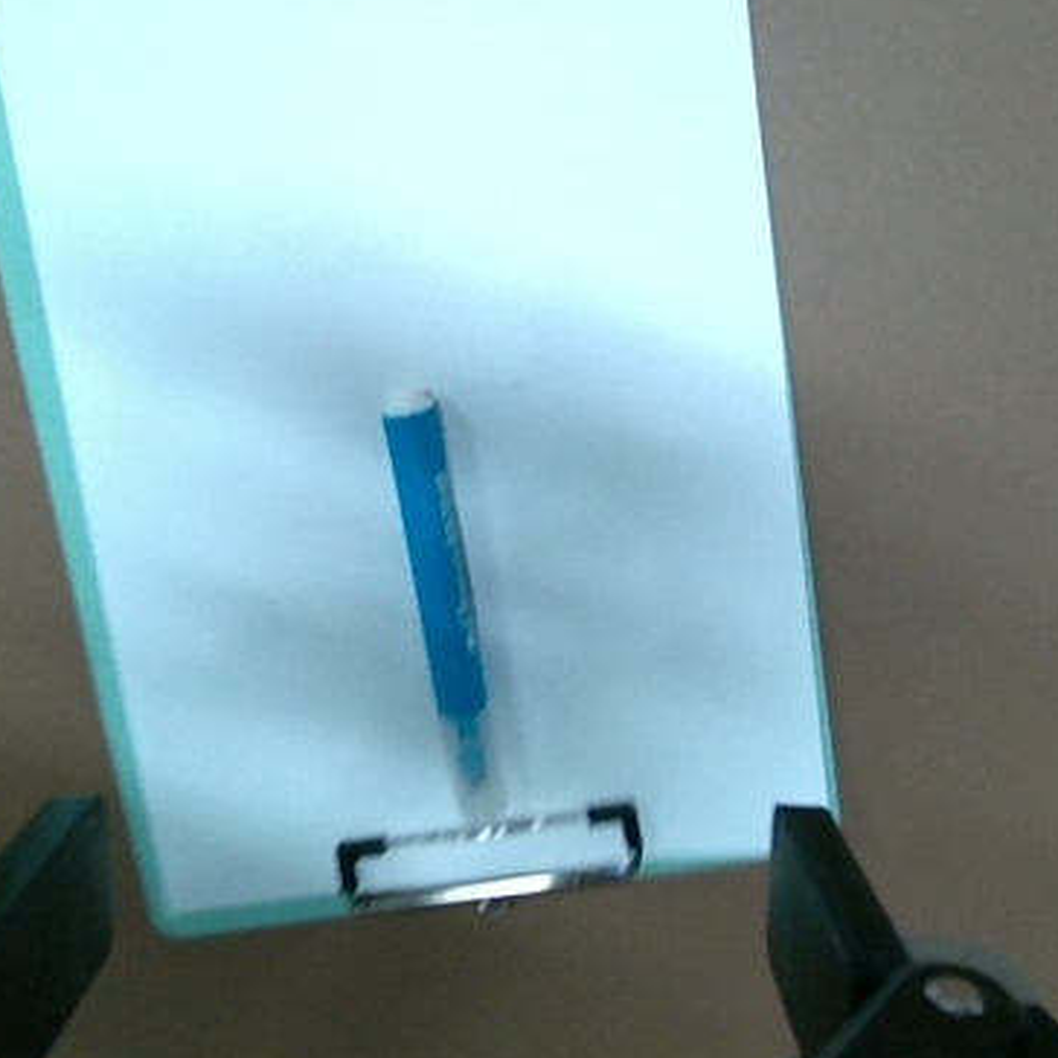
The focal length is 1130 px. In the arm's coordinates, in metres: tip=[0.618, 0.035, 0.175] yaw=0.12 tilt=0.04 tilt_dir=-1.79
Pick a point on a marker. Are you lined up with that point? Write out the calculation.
Marker: pixel (437, 597)
Spot straight below the gripper: (489, 536)
Gap right in the image ≈ -0.015 m
Gap up in the image ≈ -0.015 m
Image right, in the arm's axes = (cos(yaw), sin(yaw)) = (cos(0.12), sin(0.12)) = (0.993, 0.120)
Image up, in the arm's axes = (-sin(yaw), cos(yaw)) = (-0.120, 0.993)
Move = gap right × image right + gap up × image up = -0.015 × (0.993, 0.120) + (-0.015) × (-0.120, 0.993) = (-0.013, -0.017) m
Goal = tip + move = (0.618, 0.035) + (-0.013, -0.017) = (0.605, 0.018) m
Distance to move = √((-0.013)² + (-0.017)²) = 0.021 m
Lined up (within 0.02 m)? 0.021 ≥ 0.02, so no
